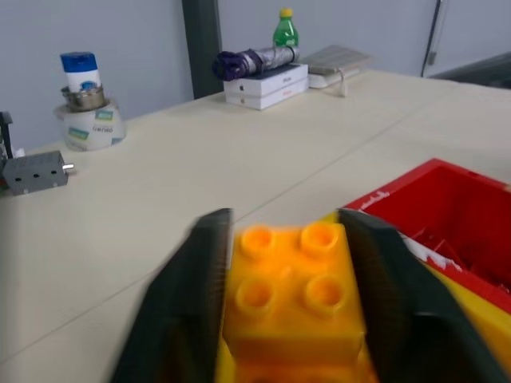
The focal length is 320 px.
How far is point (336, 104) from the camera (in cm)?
61.5
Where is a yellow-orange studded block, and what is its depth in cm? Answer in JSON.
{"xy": [293, 310], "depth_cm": 7.2}
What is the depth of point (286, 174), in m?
0.398
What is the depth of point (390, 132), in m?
0.496
